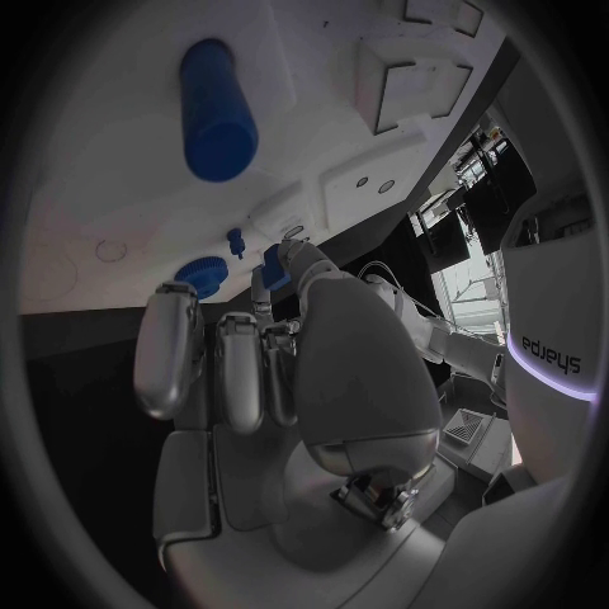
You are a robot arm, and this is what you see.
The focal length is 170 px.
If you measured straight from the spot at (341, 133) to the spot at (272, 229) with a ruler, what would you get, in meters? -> About 0.093 m.
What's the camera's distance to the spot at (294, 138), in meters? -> The camera is 0.085 m from the spot at (294, 138).
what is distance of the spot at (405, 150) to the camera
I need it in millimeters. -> Somewhere near 116 mm.
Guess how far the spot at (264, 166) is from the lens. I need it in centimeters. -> About 9.5 cm from the camera.
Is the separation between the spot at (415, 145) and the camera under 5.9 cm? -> No
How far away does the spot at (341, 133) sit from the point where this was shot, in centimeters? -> The depth is 9.3 cm.
